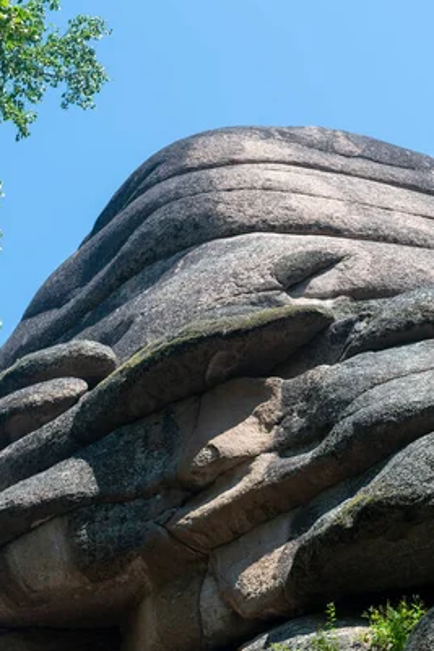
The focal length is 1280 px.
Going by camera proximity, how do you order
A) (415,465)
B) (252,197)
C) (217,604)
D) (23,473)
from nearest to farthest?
(415,465)
(217,604)
(23,473)
(252,197)

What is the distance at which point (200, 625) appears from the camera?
55.7 feet

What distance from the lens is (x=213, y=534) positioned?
17.1 meters

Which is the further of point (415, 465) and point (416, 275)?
point (416, 275)

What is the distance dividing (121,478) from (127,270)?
7.55 metres

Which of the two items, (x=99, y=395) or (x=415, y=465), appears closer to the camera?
(x=415, y=465)

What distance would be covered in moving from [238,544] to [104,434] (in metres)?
3.16

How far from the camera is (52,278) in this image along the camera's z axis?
27964 millimetres

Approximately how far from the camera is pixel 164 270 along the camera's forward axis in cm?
2382

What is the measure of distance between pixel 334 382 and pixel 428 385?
1.74 metres

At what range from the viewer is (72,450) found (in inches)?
759

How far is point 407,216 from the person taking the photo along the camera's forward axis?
25.2 m

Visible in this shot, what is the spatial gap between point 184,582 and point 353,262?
22.8 feet

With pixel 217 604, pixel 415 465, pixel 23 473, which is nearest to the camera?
pixel 415 465

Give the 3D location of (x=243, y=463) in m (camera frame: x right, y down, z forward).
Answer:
(0.35, 1.86, 17.15)

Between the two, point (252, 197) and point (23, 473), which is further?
point (252, 197)

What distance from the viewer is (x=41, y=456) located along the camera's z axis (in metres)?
19.7

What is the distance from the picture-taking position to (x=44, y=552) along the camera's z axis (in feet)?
59.4

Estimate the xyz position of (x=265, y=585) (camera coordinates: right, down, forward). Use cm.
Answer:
(60, 321, 1563)

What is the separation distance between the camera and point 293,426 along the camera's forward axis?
1707 centimetres

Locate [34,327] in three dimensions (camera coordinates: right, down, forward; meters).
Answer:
(-3.79, 0.04, 26.65)

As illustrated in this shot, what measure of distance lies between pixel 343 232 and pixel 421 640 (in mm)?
13598

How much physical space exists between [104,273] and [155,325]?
3.98 metres
